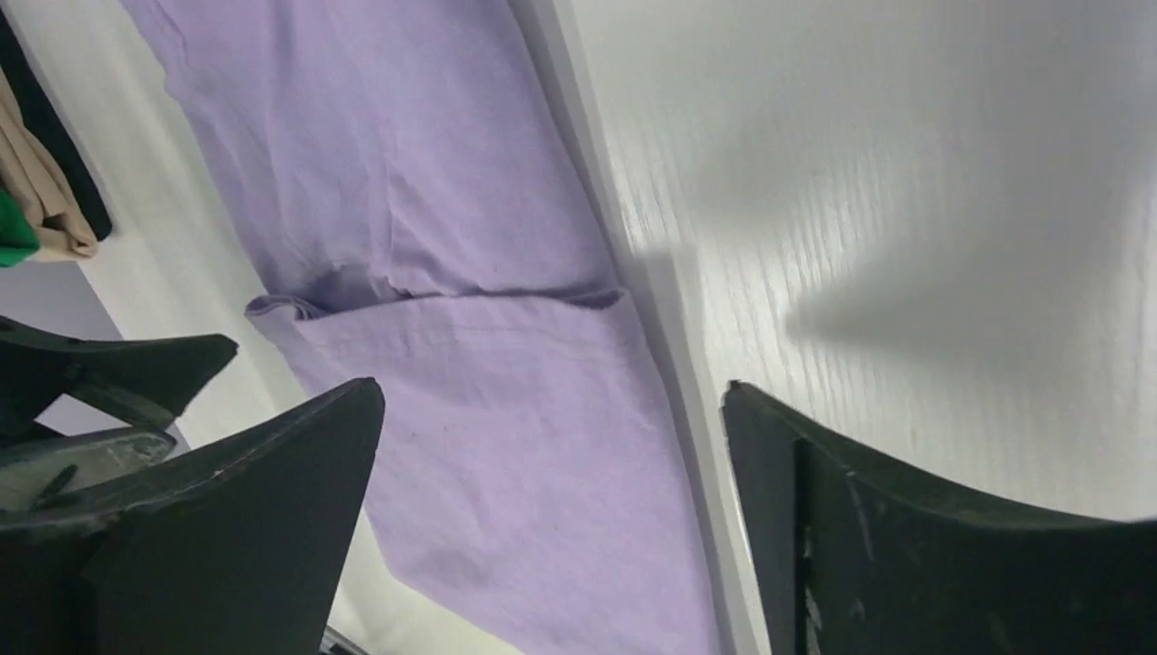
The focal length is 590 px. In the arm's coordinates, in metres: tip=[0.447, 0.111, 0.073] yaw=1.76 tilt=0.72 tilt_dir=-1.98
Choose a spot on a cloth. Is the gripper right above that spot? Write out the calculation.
Cloth: at (363, 103)
Spot straight below the gripper: (627, 334)
Gap right in the image ≈ -0.120 m
Gap up in the image ≈ 0.056 m
Image right, in the arm's axes = (cos(yaw), sin(yaw)) = (cos(1.76), sin(1.76)) = (-0.188, 0.982)
Image up, in the arm's axes = (-sin(yaw), cos(yaw)) = (-0.982, -0.188)
Move = gap right × image right + gap up × image up = -0.120 × (-0.188, 0.982) + 0.056 × (-0.982, -0.188) = (-0.032, -0.128) m
Target = tip + move = (0.447, 0.111) + (-0.032, -0.128) = (0.415, -0.017) m
Distance to move = √((-0.032)² + (-0.128)²) = 0.132 m
Lined up (within 0.02 m)? 0.132 ≥ 0.02, so no
